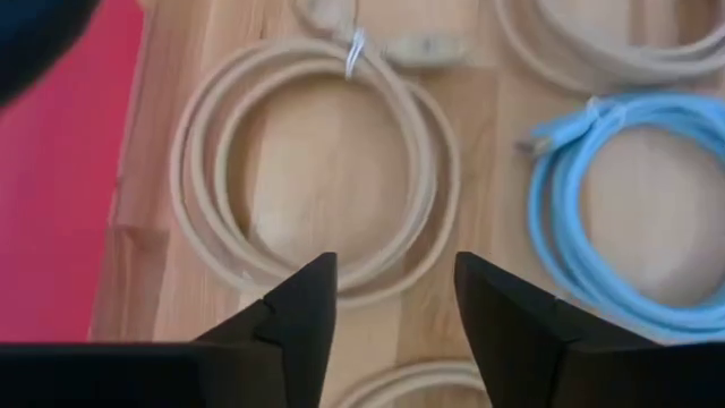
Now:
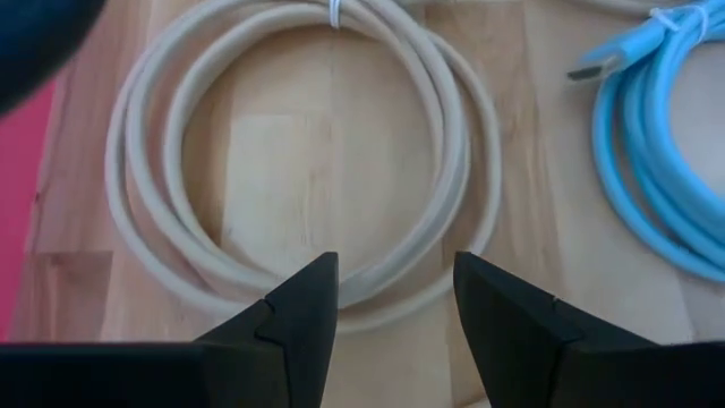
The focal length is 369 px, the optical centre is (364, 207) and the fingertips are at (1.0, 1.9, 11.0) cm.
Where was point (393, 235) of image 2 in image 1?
[374, 243]
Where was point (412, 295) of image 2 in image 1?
[380, 289]
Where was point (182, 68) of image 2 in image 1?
[232, 105]
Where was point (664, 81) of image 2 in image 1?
[580, 165]
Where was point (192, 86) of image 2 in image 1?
[238, 118]
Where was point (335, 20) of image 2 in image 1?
[349, 77]
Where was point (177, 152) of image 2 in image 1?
[223, 166]
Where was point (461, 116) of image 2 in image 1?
[430, 163]
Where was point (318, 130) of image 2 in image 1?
[326, 158]
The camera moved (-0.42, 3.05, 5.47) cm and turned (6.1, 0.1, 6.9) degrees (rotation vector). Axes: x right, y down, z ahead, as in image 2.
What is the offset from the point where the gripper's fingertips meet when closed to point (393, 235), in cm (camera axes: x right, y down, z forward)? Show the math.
In image 1: (374, 243)
Lens distortion: small
With the camera's turn undone = (374, 243) rotated by (-6.1, -0.1, -6.9) degrees = (380, 282)
Shift in y = 282 - 235 = 47 px
Pixels from centre = 282 - 207 = 75 px
Depth = (focal length · move down - pixels from centre · move ahead) / shift = (369 · 3.05 - 75 · 5.47) / 47 = (1125.45 - 410.25) / 47 = 715.2 / 47 = 15.2 cm
Right of the camera = (x - centre x) · depth / focal length = (393 - 364) · 15.2 / 369 = 1.2 cm
Down from the camera = (y - centre y) · depth / focal length = (235 - 207) · 15.2 / 369 = 1.2 cm
From the fingertips = (right, down, depth) - fingertips = (1.2, 1.2, 15.2) - (1.0, 1.9, 11.0) = (0.2, -0.7, 4.2) cm
If I closed now, would that point be between the fingertips? no
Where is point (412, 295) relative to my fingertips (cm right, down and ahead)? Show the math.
In image 1: (380, 289)
Lens distortion: small
With the camera's turn undone = (380, 289) rotated by (-6.1, -0.1, -6.9) degrees = (392, 329)
Shift in y = 329 - 295 = 34 px
Pixels from centre = 329 - 207 = 122 px
Depth = (focal length · move down - pixels from centre · move ahead) / shift = (369 · 3.05 - 122 · 5.47) / 34 = (1125.45 - 667.34) / 34 = 458.11 / 34 = 13.5 cm
Right of the camera = (x - centre x) · depth / focal length = (412 - 364) · 13.5 / 369 = 1.8 cm
Down from the camera = (y - centre y) · depth / focal length = (295 - 207) · 13.5 / 369 = 3.2 cm
From the fingertips = (right, down, depth) - fingertips = (1.8, 3.2, 13.5) - (1.0, 1.9, 11.0) = (0.8, 1.3, 2.5) cm
If I closed now, would that point be between the fingertips? no
